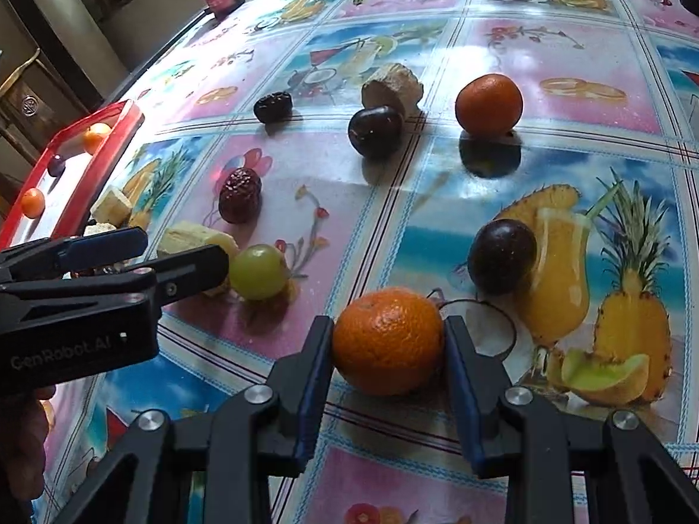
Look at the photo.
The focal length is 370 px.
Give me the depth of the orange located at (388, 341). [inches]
4 in.
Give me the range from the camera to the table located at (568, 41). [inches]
8 in.
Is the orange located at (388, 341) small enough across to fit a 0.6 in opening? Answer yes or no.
No.
